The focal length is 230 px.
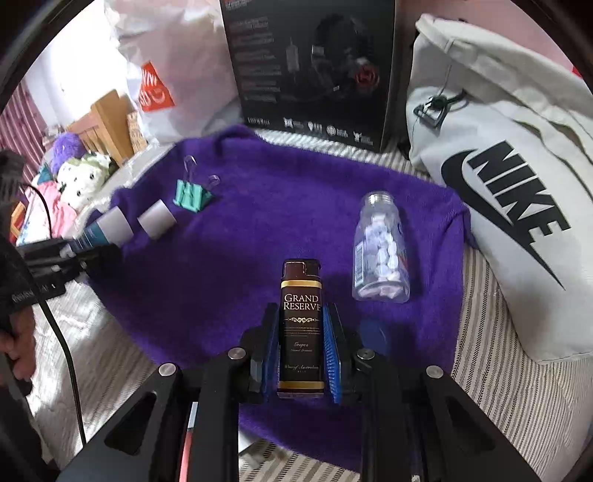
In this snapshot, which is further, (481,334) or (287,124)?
(287,124)

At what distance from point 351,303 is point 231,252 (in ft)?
0.336

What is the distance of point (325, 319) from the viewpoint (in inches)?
4.16

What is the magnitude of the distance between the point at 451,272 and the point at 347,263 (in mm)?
76

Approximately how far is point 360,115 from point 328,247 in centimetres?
16.7

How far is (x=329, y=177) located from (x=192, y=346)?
0.181 m

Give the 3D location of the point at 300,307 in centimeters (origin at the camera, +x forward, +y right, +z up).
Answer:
(11.7, -0.1, -2.9)

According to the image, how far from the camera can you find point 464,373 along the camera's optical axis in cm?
11.6

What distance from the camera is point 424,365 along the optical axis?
10.5 centimetres

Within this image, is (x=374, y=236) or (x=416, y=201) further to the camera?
(x=416, y=201)

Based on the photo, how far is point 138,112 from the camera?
0.283 m

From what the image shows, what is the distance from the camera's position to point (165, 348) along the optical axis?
0.448 ft

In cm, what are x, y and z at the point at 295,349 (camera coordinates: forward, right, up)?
(10.6, -0.3, -4.8)

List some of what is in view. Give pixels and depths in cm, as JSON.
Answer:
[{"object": "purple towel", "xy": [259, 230], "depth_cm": 19.1}, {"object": "black headset box", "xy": [311, 67], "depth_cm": 19.3}]

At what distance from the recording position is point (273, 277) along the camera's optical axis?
166 millimetres

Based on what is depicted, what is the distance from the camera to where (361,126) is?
23.3 cm

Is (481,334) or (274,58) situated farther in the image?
(274,58)

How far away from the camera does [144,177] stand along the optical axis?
215 millimetres
